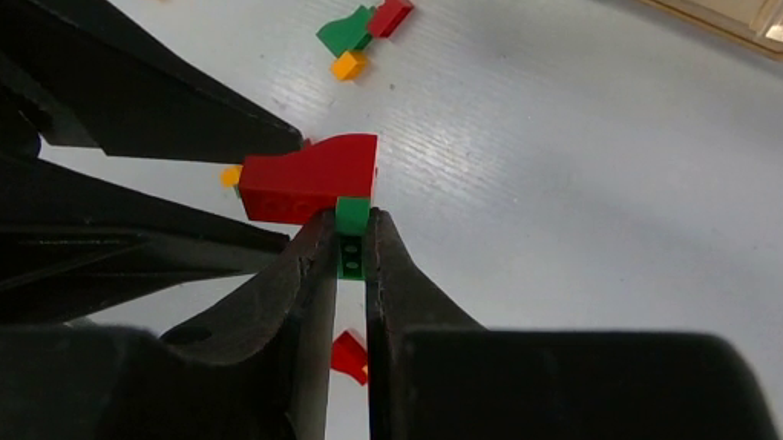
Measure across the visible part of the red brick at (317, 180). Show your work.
True size ≈ 3.4 cm
Opposite edges: (242, 198), (376, 166)
Size in pixels = sqrt((376 - 242)^2 + (198 - 166)^2) = 138 px
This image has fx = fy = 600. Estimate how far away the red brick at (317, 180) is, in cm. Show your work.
Depth = focal length * true size / size in pixels = 600 * 3.4 / 138 = 14.8 cm
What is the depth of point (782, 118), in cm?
26.7
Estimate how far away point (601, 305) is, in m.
0.313
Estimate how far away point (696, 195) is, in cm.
28.6
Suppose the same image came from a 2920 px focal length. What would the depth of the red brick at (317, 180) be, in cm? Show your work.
Depth = focal length * true size / size in pixels = 2920 * 3.4 / 138 = 71.9 cm
